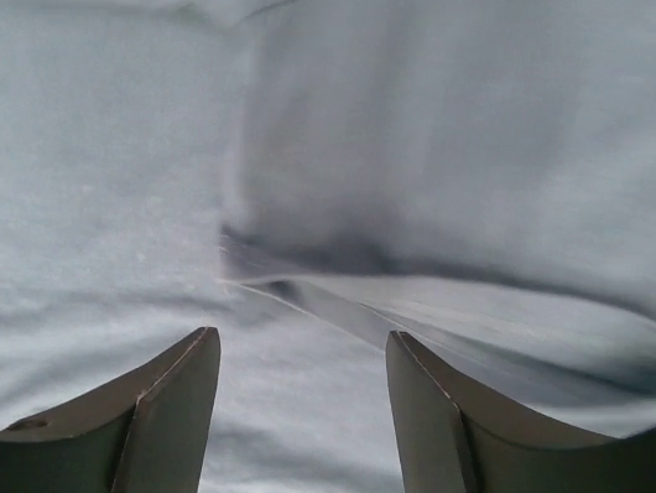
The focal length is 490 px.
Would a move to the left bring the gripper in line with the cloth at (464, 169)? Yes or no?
no
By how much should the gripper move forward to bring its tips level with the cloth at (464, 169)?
6 centimeters
